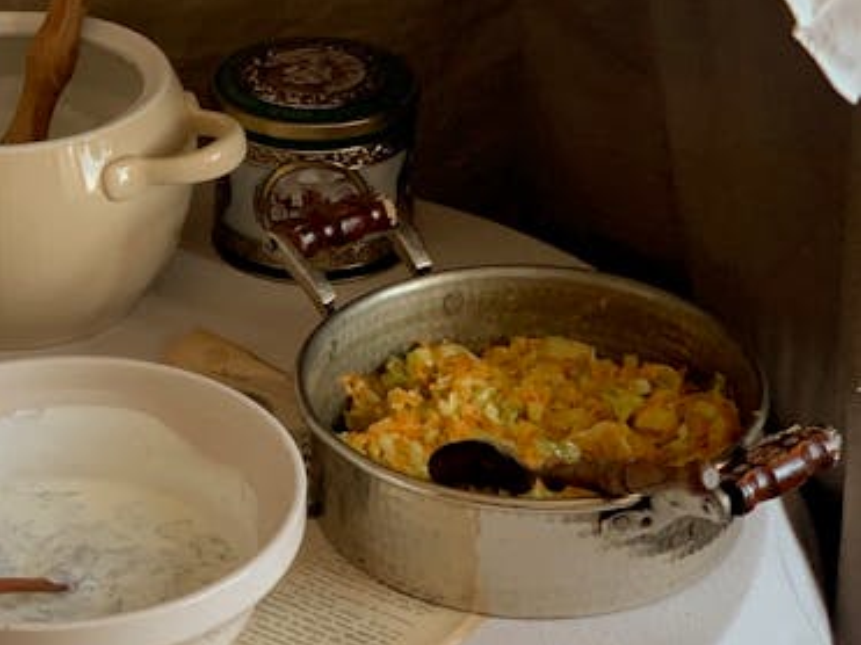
**I'm curious how long the cooked corn dish is. Tell me briefly.**
Probably 0.7 feet.

**Let me know the depth of the hammered metal pan. Tell me briefly.**
Roughly 6.0 feet from the viewpoint.

**What's the distance to the white ceramic bowl located at (x=59, y=509) from the camera position? Tell me briefly.**
Roughly 6.1 feet from the viewpoint.

**what is distance of the cooked corn dish to the camera
Answer in a sentence.**
I'd estimate 6.4 feet.

